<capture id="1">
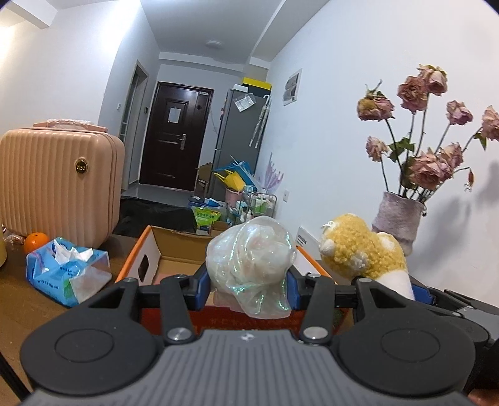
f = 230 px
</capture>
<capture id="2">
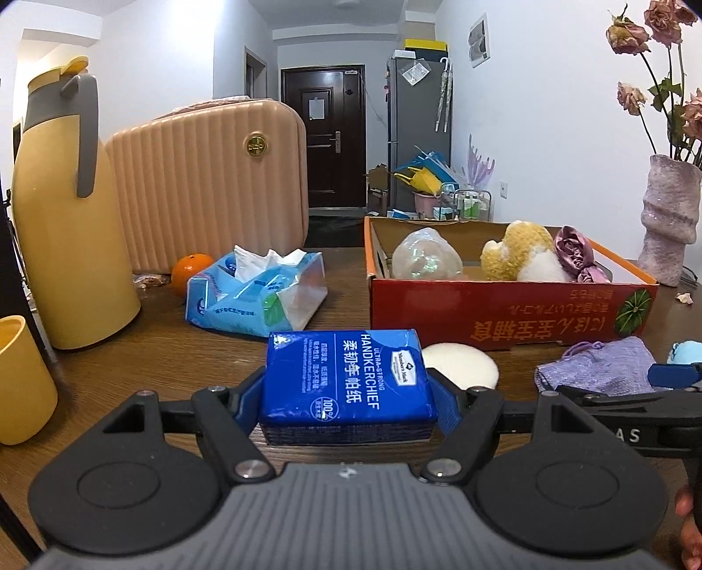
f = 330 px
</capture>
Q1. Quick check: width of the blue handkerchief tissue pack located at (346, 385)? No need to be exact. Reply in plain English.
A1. I'd estimate 7 centimeters.

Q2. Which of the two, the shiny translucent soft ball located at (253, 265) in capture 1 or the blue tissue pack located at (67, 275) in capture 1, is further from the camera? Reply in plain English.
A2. The blue tissue pack is more distant.

